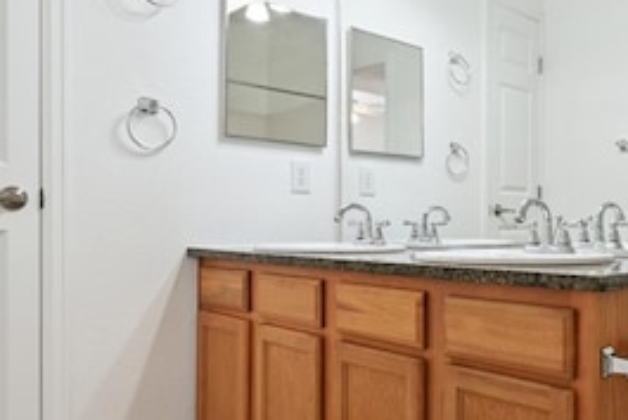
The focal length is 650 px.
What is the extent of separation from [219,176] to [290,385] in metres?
0.85

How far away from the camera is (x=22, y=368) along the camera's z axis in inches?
81.0

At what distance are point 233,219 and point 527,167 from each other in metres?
1.05

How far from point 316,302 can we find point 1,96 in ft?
3.40

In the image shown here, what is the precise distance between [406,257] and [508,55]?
2.56 ft

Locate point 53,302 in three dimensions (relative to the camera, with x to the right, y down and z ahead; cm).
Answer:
(-70, 26, 209)

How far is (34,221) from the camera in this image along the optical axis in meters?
2.08

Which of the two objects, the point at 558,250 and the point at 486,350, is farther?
the point at 558,250

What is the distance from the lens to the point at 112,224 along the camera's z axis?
7.19ft

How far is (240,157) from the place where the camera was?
2428 mm

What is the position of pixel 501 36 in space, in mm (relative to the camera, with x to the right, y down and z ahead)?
(596, -553, 2003)

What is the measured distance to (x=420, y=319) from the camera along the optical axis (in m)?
1.38

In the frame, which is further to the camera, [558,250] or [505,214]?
[505,214]

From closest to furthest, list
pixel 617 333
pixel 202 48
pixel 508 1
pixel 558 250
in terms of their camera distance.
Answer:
pixel 617 333 → pixel 558 250 → pixel 508 1 → pixel 202 48

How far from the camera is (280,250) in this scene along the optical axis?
205cm

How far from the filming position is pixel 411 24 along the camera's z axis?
2375 mm

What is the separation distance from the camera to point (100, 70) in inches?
86.1

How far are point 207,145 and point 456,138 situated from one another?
84 cm

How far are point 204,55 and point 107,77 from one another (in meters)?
0.32

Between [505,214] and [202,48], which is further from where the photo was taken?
[202,48]

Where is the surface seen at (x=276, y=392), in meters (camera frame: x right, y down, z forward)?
(-0.09, 0.51, 1.88)

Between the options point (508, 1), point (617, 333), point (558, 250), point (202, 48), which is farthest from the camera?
point (202, 48)

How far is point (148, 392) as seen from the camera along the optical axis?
7.40 feet
